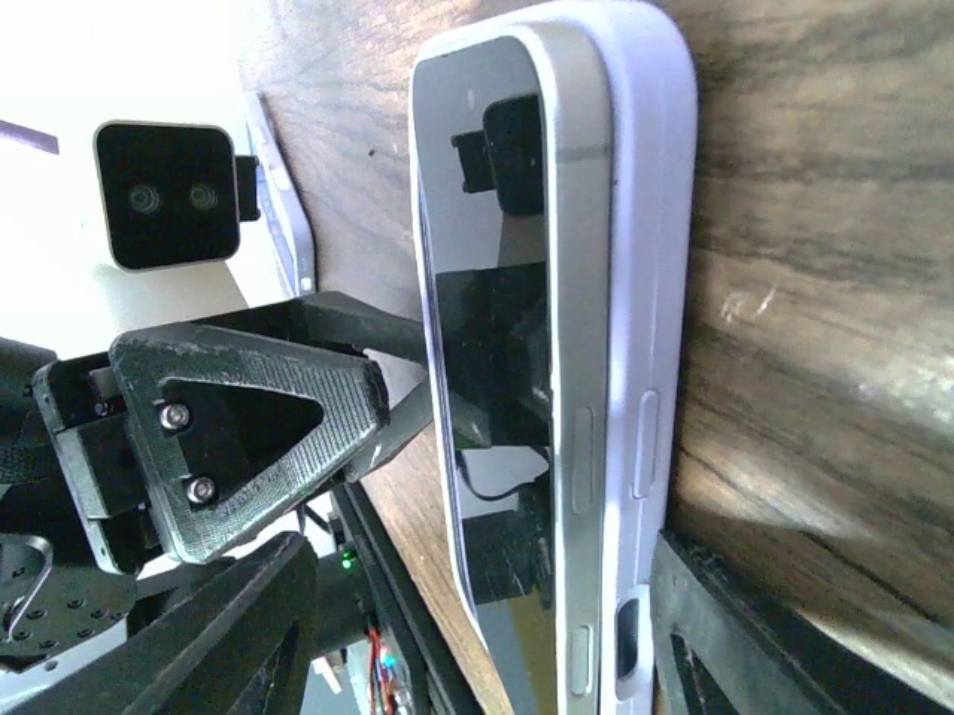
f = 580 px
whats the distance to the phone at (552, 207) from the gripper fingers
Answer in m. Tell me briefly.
The distance separating the phone at (552, 207) from the fingertips is 0.058 m.
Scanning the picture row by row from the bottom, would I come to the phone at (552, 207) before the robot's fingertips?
No.
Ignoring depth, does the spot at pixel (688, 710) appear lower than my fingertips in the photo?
Yes.
